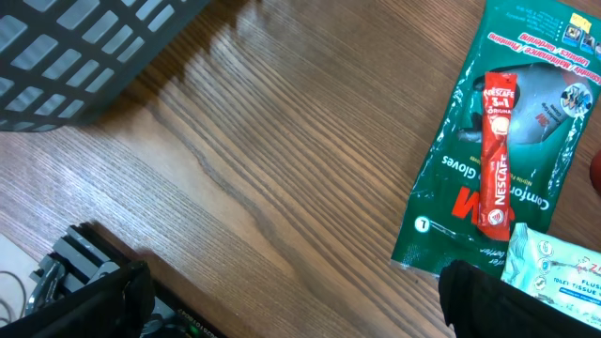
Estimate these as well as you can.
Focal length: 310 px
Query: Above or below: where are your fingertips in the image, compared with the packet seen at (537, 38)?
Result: In the image, the fingertips are below the packet seen at (537, 38).
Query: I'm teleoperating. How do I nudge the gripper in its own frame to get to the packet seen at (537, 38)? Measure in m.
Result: In the gripper frame, the offset from the fingertips to the packet seen at (537, 38) is 0.225 m to the right, 0.058 m up and 0.243 m forward.
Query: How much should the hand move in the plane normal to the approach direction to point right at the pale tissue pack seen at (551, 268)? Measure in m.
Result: It's 0.220 m to the right and 0.122 m down.
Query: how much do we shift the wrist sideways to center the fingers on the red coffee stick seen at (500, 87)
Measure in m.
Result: Roughly 0.186 m to the right.
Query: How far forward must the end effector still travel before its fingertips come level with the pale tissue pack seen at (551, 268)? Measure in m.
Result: Estimated 0.130 m.
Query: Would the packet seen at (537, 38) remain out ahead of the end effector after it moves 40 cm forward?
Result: no
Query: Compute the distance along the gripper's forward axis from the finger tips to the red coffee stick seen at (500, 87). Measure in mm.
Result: 218 mm ahead.
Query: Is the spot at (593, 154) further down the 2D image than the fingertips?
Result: No.
